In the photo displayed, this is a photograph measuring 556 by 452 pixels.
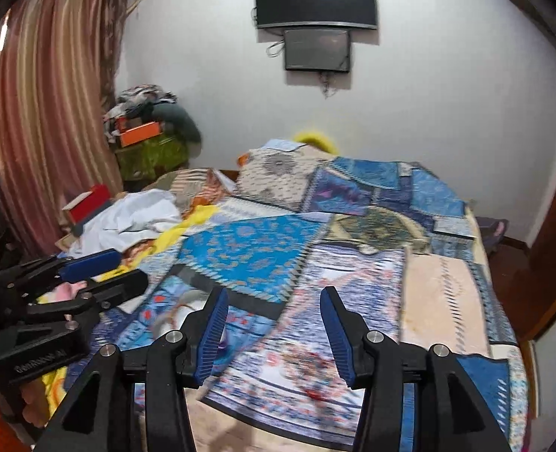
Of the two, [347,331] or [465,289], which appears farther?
[465,289]

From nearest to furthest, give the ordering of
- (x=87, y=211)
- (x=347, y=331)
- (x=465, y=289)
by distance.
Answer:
(x=347, y=331), (x=465, y=289), (x=87, y=211)

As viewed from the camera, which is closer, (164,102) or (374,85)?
(374,85)

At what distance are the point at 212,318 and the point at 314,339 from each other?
0.575ft

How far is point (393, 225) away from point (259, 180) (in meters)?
0.405

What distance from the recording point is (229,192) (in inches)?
42.62

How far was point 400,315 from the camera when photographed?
0.253 metres

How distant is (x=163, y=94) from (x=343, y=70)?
4.107 feet

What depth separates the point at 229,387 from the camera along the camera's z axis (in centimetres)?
17.8

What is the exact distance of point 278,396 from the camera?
0.173 metres

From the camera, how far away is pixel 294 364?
0.206 m

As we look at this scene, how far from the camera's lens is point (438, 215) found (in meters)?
0.581

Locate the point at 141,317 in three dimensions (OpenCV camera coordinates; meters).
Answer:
(-0.208, 0.138, 0.288)

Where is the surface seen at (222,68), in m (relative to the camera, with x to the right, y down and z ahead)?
(-0.377, -1.111, 1.324)

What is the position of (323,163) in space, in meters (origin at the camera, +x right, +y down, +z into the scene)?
(0.154, -0.210, 0.746)

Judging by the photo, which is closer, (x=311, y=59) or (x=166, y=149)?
(x=311, y=59)

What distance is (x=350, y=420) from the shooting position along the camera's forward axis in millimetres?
141

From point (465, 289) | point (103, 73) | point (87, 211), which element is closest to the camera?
point (465, 289)

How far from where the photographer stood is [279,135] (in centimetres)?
151.5

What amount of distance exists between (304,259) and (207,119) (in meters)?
1.593

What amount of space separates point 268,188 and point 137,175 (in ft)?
4.357

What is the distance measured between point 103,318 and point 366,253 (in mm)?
508

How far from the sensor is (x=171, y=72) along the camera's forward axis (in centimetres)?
140.9
